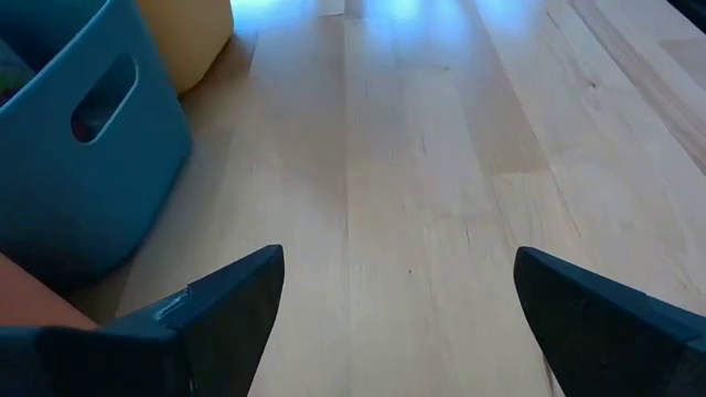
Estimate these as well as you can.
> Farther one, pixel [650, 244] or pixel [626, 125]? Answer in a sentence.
Between pixel [650, 244] and pixel [626, 125], the one lying at greater depth is pixel [626, 125].
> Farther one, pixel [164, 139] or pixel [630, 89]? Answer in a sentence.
Between pixel [164, 139] and pixel [630, 89], the one lying at greater depth is pixel [630, 89].
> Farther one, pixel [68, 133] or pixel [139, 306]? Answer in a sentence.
Between pixel [68, 133] and pixel [139, 306], the one lying at greater depth is pixel [139, 306].
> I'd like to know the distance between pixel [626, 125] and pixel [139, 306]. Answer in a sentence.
A string stretched from pixel [626, 125] to pixel [139, 306] would measure 35.2cm.
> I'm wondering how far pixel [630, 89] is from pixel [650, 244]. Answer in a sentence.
The vector from pixel [650, 244] to pixel [630, 89] has a length of 14.4cm.
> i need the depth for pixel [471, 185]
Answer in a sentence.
Seen from the camera, pixel [471, 185] lies at a depth of 24.0cm.
